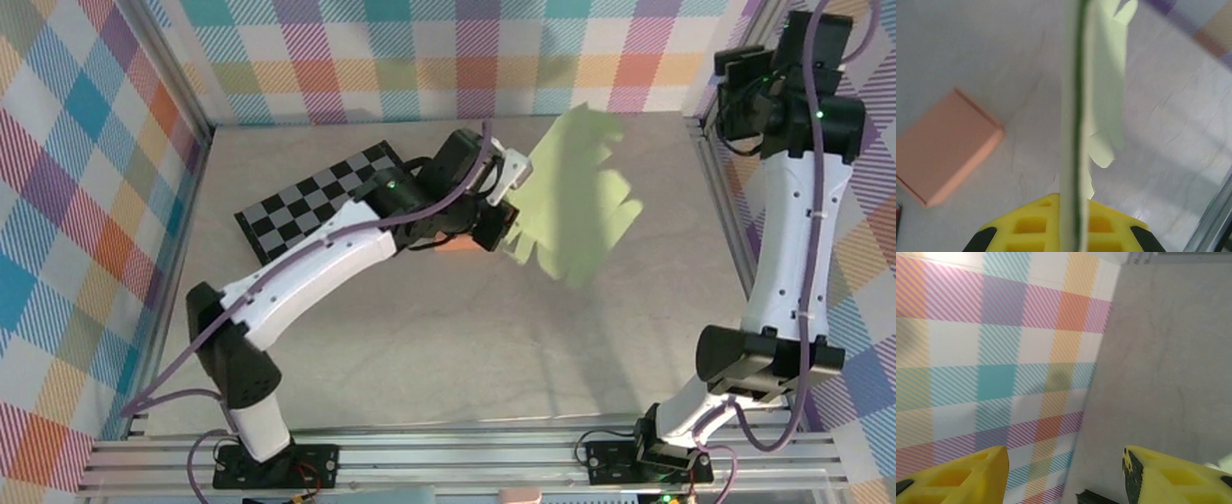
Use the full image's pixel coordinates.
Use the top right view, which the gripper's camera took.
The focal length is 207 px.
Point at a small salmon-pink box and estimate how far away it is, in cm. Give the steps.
Pixel: (946, 150)
Edge pixels: (916, 121), (969, 173)
Size in pixels = sqrt((969 - 916)**2 + (173 - 121)**2) = 74 px
Physical size ~ 11.0 cm
Distance from the camera = focal length * physical size / size in pixels = 207 * 11.0 / 74 = 30.8 cm
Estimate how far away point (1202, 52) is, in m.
0.47
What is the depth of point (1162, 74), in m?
0.44
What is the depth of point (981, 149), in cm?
31.5
